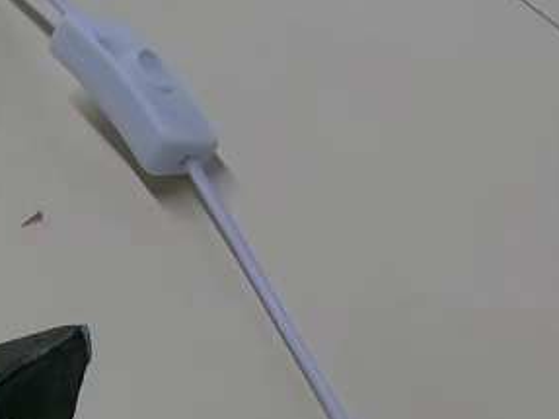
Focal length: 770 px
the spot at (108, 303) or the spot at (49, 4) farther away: The spot at (49, 4)
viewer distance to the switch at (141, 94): 22.0cm
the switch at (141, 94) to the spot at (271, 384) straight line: 9.1cm
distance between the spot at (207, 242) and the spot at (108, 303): 3.4cm
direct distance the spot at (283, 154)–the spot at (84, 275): 7.8cm
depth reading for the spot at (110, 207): 22.1cm
